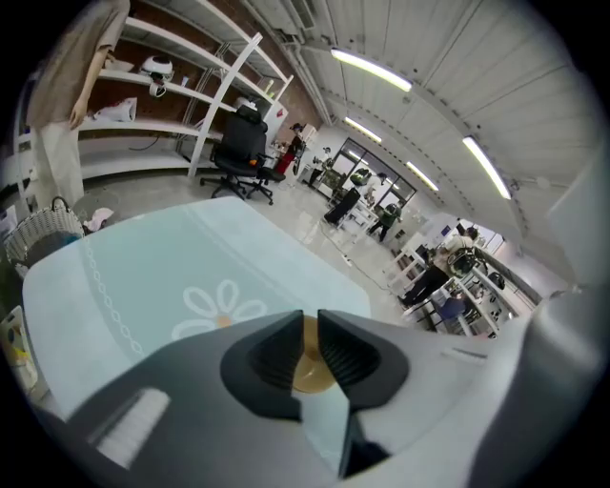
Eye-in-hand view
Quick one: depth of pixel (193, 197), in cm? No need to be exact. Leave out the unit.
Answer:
127
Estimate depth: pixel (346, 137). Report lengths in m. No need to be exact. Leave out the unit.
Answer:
4.30
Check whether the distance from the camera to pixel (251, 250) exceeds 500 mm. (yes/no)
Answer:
No
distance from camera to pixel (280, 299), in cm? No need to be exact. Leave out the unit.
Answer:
29
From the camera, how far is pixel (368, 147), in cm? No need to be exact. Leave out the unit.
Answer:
424
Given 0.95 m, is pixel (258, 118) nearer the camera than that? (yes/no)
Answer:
No
